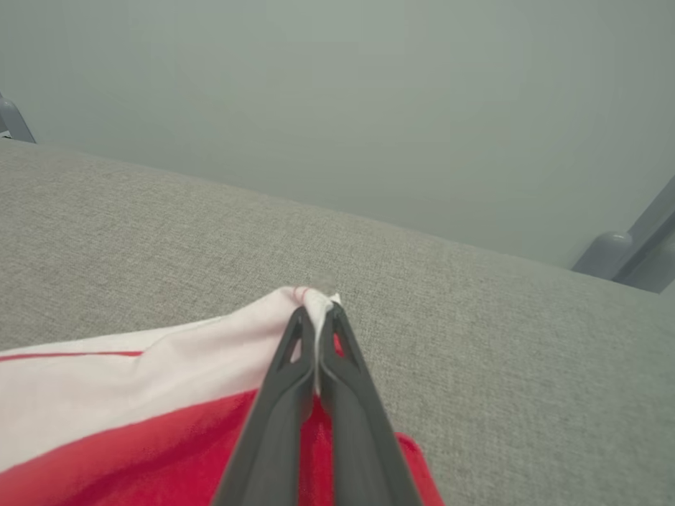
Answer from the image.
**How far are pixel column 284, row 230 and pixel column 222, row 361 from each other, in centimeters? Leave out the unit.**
8.2

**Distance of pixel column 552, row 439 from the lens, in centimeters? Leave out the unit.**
11.0

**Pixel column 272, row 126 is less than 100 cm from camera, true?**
Yep

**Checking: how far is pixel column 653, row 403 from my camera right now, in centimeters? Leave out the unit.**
12.5

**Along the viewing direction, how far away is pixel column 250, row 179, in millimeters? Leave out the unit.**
552

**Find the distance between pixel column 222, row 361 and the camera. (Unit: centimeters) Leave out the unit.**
11.5

